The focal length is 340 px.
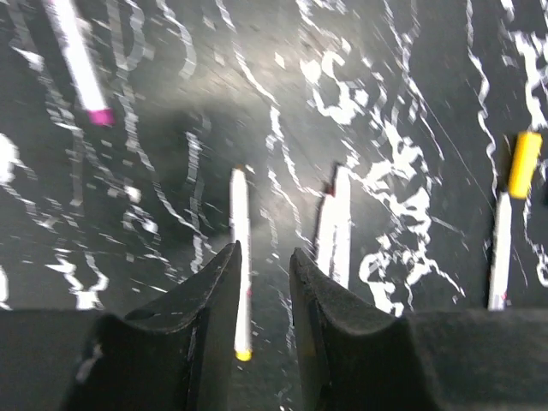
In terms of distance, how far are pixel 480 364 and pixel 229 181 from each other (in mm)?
178

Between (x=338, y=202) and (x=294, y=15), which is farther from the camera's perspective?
(x=338, y=202)

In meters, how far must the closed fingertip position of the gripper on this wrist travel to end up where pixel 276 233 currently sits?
0.066

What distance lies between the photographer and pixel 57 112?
0.579ft

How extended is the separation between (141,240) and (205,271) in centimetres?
10.9

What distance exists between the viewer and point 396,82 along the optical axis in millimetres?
201

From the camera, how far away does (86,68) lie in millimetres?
169

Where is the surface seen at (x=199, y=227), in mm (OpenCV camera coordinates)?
(-42, 12, 206)

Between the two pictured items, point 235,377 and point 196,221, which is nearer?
point 196,221

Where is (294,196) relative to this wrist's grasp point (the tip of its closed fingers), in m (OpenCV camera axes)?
(0.019, -0.026, 0.061)

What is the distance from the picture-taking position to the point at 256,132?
19.6 cm

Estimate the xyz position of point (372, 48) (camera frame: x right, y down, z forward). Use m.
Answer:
(0.060, -0.092, 0.194)

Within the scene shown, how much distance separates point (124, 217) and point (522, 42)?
266 millimetres

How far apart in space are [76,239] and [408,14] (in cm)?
23.3

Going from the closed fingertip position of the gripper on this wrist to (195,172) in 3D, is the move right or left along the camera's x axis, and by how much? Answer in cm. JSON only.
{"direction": "left", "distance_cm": 4.0}

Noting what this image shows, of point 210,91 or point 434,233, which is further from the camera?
point 434,233

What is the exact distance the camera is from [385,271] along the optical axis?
0.236 meters

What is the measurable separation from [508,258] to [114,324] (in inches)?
11.06

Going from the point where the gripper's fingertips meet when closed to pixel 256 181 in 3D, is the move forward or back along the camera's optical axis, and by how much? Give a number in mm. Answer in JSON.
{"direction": "forward", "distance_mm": 54}

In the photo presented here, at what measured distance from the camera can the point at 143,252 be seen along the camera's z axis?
0.204m

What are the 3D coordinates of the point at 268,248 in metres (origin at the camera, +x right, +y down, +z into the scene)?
(0.000, 0.026, 0.217)

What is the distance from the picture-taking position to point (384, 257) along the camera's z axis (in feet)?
0.763

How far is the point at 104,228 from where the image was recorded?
0.196m

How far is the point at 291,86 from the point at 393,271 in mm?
144

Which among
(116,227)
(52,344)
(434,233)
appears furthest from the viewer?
(434,233)

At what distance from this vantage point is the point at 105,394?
36 mm

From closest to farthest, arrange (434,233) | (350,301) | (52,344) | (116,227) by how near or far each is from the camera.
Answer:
(52,344), (350,301), (116,227), (434,233)
